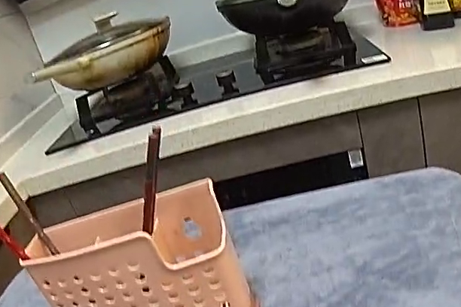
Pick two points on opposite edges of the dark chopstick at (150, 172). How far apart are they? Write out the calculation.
Actual span ~ 8.8 cm
Endpoints: (147, 233), (154, 126)
Apparent span = sqrt((154 - 147)**2 + (233 - 126)**2) = 107 px
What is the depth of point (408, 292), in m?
0.411
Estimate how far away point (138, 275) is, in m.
0.386
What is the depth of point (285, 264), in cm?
51.0
